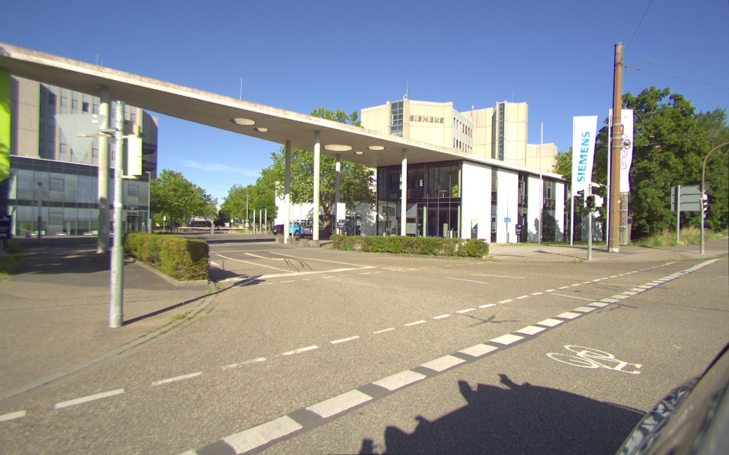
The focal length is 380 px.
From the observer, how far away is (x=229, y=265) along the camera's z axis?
46.0 ft

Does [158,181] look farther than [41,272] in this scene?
Yes

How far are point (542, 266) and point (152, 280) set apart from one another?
1264 centimetres

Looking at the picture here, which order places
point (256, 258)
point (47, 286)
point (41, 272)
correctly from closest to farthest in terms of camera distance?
point (47, 286) → point (41, 272) → point (256, 258)

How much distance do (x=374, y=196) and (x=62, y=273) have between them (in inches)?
1399

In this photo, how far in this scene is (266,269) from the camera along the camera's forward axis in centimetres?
1316

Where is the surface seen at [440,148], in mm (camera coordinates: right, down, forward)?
(6891, -6099, 32139)

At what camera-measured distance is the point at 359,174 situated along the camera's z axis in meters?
42.2

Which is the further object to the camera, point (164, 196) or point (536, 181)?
point (164, 196)

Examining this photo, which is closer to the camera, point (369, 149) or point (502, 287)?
point (502, 287)

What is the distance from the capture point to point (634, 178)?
3000 centimetres

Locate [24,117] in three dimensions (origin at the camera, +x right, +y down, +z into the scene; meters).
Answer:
(-60.25, -18.32, 67.80)

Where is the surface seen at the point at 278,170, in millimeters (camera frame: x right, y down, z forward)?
(-8977, -5588, 41682)

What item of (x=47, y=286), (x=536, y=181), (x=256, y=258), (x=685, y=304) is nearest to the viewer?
(x=685, y=304)

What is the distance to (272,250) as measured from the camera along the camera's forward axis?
21.3 metres

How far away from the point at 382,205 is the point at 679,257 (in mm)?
27517

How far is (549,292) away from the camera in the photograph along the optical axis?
8.41m

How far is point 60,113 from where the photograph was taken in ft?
20.0

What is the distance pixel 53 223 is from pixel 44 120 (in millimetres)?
44592

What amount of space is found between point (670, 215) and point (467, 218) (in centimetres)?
1968

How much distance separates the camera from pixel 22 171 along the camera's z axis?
3879 centimetres

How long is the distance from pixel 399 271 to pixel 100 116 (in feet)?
29.5

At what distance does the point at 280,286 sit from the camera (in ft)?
31.2
